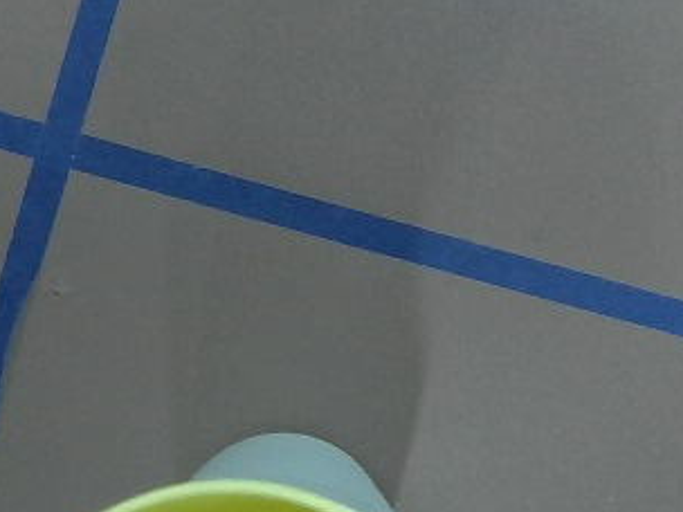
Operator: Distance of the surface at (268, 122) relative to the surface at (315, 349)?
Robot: I'd say 0.064m.
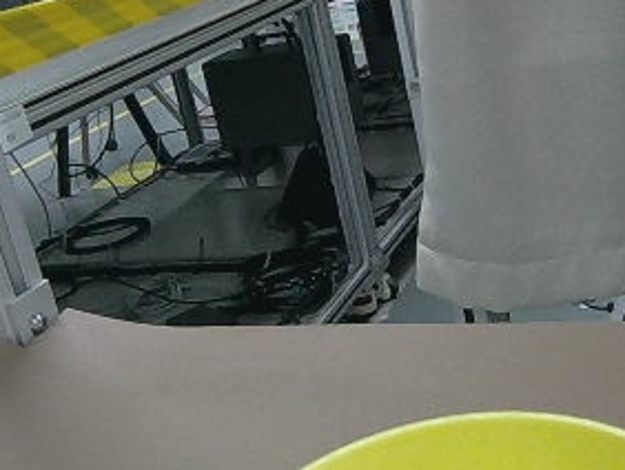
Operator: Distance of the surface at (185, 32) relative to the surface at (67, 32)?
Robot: I'd say 0.288m.
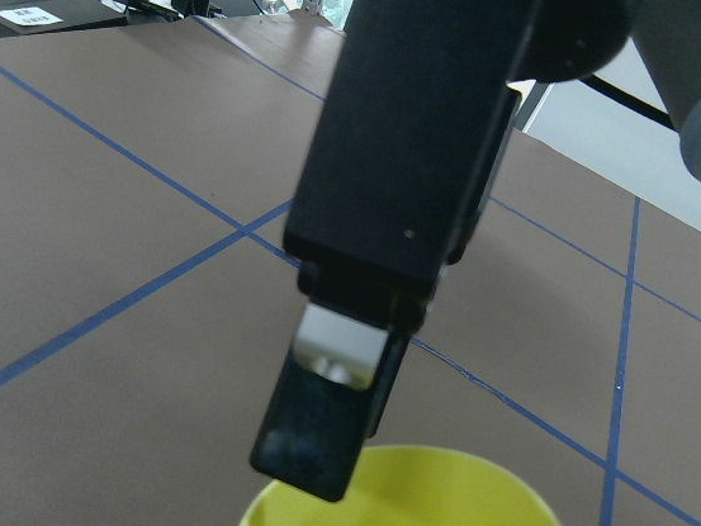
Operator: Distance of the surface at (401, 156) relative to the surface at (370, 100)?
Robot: I'd say 0.011m.
